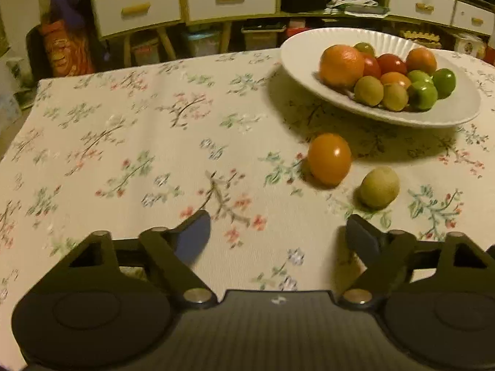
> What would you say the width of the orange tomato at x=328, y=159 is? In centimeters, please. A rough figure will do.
Around 3 cm
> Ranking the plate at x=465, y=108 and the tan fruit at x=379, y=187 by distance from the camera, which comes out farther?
The plate
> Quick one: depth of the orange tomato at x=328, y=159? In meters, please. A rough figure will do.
Around 0.17 m
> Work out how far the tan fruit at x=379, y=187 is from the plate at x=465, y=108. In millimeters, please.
Around 131 mm
